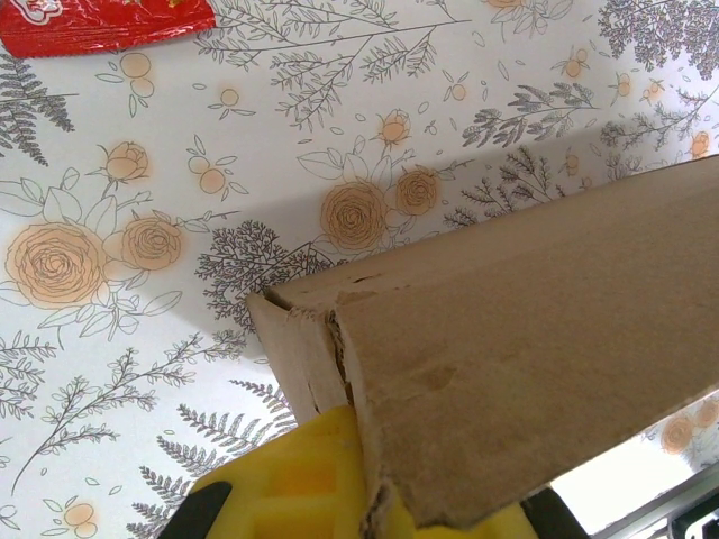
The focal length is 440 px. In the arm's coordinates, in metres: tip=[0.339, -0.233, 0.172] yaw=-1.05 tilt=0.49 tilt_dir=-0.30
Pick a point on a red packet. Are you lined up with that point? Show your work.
Red packet: pixel (101, 23)
Going straight down, the gripper lands at: (285, 327)
Offset right in the image: about -0.065 m
Offset up in the image: about 0.130 m
Image right, in the arm's axes = (cos(yaw), sin(yaw)) = (cos(-1.05), sin(-1.05)) = (0.498, -0.867)
Image up, in the arm's axes = (-sin(yaw), cos(yaw)) = (0.867, 0.498)
Move = offset right * image right + offset up * image up = -0.065 * (0.498, -0.867) + 0.130 * (0.867, 0.498) = (0.080, 0.121) m
New position = tip + move = (0.339, -0.233) + (0.080, 0.121) = (0.419, -0.112) m
Distance to move = sqrt(0.080^2 + 0.121^2) = 0.145 m
Lined up (within 0.02 m)? 0.145 >= 0.02, so no
